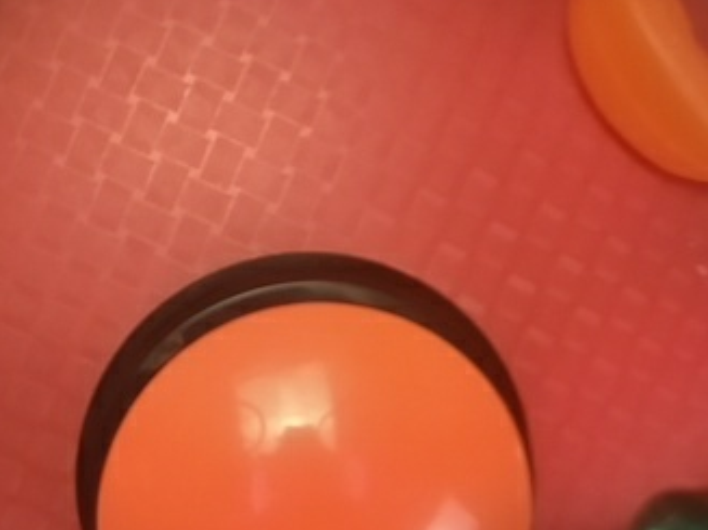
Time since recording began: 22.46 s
Now find how far the orange button at pixel (312, 507) is from the point at (55, 48).
95 mm
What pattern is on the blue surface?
The surface is red, not blue, and it has a woven-looking pattern.
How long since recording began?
It has been 22.46 s since recording began.
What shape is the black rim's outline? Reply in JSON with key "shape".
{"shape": "circular"}
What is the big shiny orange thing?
It looks like a large push button.
Let me know the depth of the point at (55, 48).
134 mm
How far away does the orange button at pixel (312, 507) sit from the point where this was shot?
105 mm
